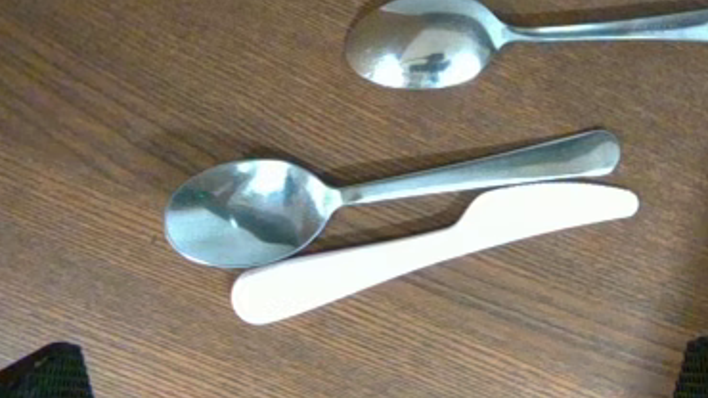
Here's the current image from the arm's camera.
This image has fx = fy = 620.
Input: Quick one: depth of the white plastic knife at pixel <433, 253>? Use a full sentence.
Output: From the viewpoint of this photo, the white plastic knife at pixel <433, 253> is 25.7cm away.
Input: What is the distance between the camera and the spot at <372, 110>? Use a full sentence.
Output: From the lens, the spot at <372, 110> is about 26.2cm away.
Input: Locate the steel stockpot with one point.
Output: No steel stockpot in view, so I can't say.
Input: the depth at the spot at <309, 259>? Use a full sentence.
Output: From the viewpoint of this photo, the spot at <309, 259> is 25.4cm away.
